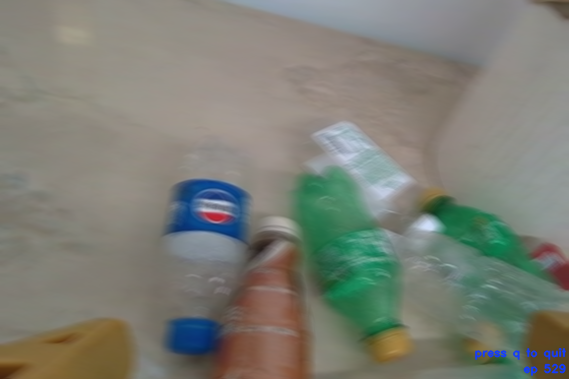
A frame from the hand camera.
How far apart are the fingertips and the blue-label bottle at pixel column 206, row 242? 186 mm
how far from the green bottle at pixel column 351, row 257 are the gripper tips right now 200 mm
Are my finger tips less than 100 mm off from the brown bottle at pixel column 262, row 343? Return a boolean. false
